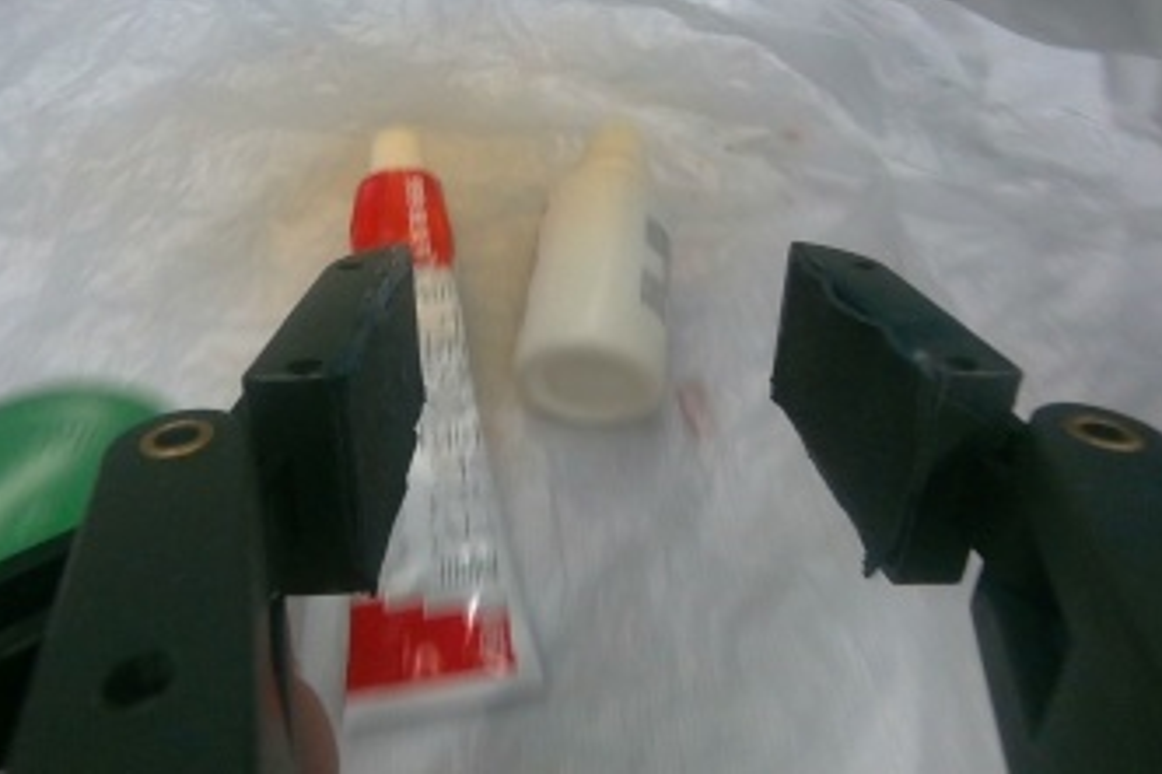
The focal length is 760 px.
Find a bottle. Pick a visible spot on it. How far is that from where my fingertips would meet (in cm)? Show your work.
Where the fingertips would meet: pixel (594, 321), depth ≈ 10.8 cm
Bottle: pixel (593, 334), depth ≈ 15.3 cm
Ahead = object depth - fingertip depth = 15.3 - 10.8 = 4.5 cm
Right of the fingertips ≈ 0.2 cm
Down from the fingertips ≈ 0.1 cm
Total distance = √(ahead² + right² + down²) = √(4.5² + 0.2² + 0.1²) = 4.5 cm
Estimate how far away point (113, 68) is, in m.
0.22
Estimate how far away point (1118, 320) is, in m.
0.19
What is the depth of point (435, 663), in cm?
13.2
